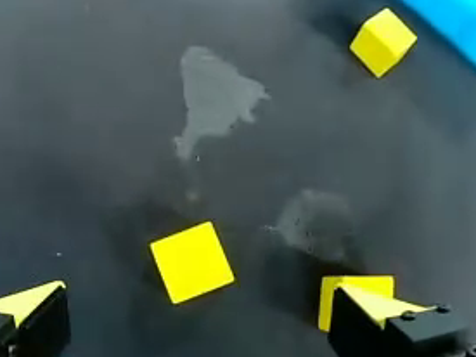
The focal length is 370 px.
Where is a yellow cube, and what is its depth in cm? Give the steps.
Location: (191, 260)
Edge pixels: (160, 274), (223, 250)
Span in the image = √((223 - 160)² + (274 - 250)²) = 67 px
True span ≈ 3.1 cm
Distance from the camera = focal length × true span / span in the image = 370 × 3.1 / 67 = 17.1 cm
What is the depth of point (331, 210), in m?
0.199
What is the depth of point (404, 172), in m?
0.208
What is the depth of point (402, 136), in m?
0.216
